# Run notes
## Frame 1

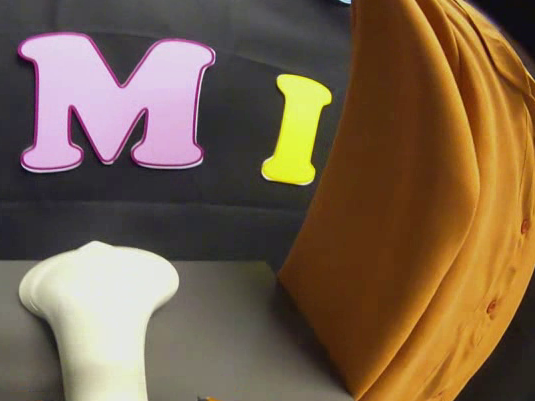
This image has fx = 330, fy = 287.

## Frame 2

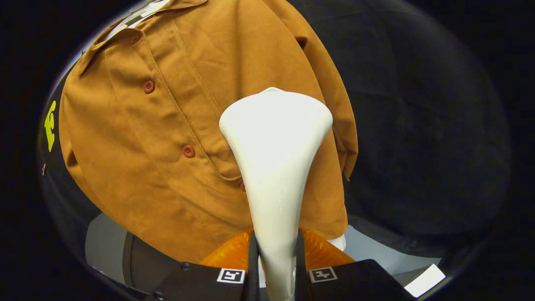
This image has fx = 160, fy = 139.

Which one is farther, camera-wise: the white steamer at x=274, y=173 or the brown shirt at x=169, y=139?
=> the brown shirt
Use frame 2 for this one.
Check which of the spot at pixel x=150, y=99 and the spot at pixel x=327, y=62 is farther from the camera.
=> the spot at pixel x=327, y=62
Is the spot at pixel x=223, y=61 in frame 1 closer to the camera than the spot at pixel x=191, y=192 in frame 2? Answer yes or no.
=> no
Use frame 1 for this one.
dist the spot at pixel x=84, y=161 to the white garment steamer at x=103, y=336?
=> 21.4 in
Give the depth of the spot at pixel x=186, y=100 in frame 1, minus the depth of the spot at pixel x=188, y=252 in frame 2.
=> 17.8 in
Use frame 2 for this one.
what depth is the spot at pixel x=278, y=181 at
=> 4.5 in
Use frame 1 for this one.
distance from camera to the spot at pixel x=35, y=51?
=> 17.4 in
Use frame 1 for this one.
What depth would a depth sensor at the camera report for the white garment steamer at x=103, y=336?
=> 5.7 in
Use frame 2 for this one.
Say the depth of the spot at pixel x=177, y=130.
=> 6.7 in
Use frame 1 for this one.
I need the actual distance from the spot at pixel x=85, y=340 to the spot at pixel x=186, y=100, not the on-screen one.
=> 24.6 in
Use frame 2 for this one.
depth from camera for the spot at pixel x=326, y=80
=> 8.3 in
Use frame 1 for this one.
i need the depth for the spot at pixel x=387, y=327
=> 7.3 in
